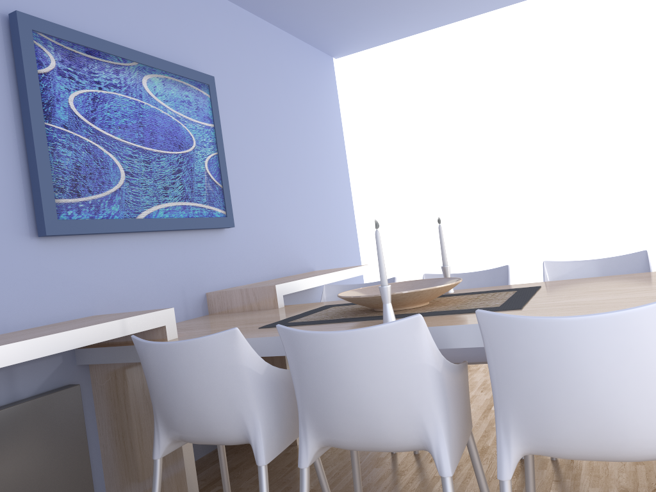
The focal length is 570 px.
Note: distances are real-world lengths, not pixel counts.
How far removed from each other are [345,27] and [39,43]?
267 centimetres

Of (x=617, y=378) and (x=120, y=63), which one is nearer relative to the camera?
(x=617, y=378)

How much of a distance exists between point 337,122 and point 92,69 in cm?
274

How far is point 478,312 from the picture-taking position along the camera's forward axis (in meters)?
1.37

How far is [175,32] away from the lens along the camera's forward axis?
321cm

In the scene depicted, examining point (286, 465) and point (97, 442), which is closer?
point (97, 442)

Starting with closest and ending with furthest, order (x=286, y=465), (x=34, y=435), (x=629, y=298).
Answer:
(x=629, y=298), (x=34, y=435), (x=286, y=465)

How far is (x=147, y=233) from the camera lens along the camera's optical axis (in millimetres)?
2824

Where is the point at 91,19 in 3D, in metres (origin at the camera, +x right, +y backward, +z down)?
(-1.11, -2.68, -1.07)

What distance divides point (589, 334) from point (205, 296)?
2309 millimetres

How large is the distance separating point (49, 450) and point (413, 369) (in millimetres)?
1502

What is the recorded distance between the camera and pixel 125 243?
2695mm

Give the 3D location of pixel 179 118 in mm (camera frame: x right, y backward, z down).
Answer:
(-798, -3043, -681)

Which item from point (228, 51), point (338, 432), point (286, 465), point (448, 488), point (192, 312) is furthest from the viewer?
point (228, 51)

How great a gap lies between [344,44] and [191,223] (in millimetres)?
2567

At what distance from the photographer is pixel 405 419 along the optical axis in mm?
1487

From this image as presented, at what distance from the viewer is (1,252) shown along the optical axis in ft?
7.05

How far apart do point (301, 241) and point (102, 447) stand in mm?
2124

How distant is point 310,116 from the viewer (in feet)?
15.0

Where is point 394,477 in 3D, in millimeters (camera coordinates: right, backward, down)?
(278, -2384, 972)

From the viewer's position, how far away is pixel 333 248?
465 centimetres

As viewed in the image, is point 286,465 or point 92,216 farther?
point 286,465

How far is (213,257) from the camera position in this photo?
326 centimetres
